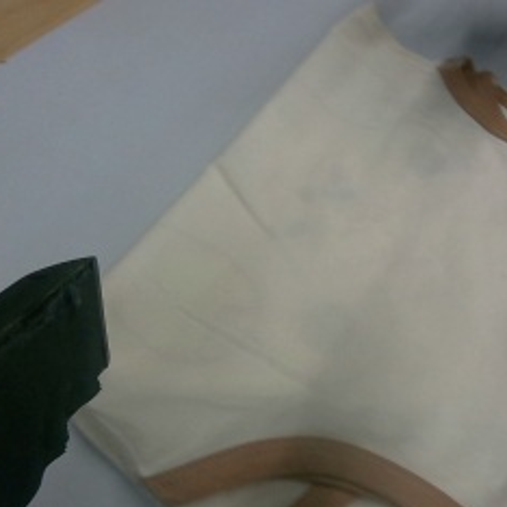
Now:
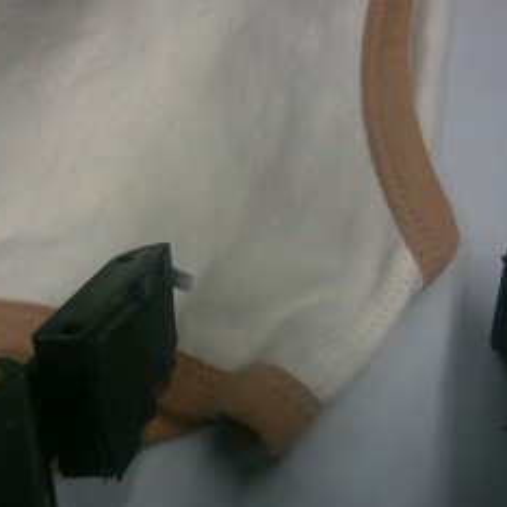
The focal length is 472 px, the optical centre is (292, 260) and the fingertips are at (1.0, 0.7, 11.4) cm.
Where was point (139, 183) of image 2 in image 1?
[465, 396]
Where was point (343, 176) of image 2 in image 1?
out of view
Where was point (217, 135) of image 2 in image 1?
out of view
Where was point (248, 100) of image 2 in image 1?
out of view
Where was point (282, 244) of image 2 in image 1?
out of view
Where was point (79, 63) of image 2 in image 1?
[415, 284]
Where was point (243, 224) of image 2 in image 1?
out of view
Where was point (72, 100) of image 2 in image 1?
[413, 312]
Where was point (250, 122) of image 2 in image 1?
out of view
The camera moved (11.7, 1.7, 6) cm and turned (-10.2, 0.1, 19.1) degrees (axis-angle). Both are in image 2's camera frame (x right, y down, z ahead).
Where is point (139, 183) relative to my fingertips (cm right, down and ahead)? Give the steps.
Match in image 1: (465, 396)
Lens distortion: small
Without the rotation = (465, 396) rotated by (10.2, -0.1, -19.1) degrees = (481, 248)
Parallax in x = 481 - 139 = 342 px
Pixels from centre = 481 - 292 = 189 px
Depth = (focal length · move right - pixels from centre · move ahead) / parallax = (472 · 11.7 - 189 · 6) / 342 = (5522.4 - 1134) / 342 = 4388.4 / 342 = 12.8 cm
Right of the camera = (x - centre x) · depth / focal length = (139 - 292) · 12.8 / 472 = -4.1 cm
Down from the camera = (y - centre y) · depth / focal length = (183 - 260) · 12.8 / 472 = -2.1 cm
From the fingertips = (right, down, depth) - fingertips = (-4.1, -2.1, 12.8) - (1.0, 0.7, 11.4) = (-5.1, -2.8, 1.4) cm
Would the fingertips close on that exact spot? no
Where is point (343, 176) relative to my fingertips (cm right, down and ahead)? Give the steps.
Match in image 1: out of view, so can't triangulate
Depth by eye ≈ 12.2 cm
Right of the camera = (x - centre x) · depth / focal length = (343 - 292) · 12.2 / 472 = 1.3 cm
Down from the camera = (y - centre y) · depth / focal length = (176 - 260) · 12.2 / 472 = -2.2 cm
From the fingertips = (right, down, depth) - fingertips = (1.3, -2.2, 12.2) - (1.0, 0.7, 11.4) = (0.3, -2.9, 0.8) cm
Would the fingertips close on that exact spot? no
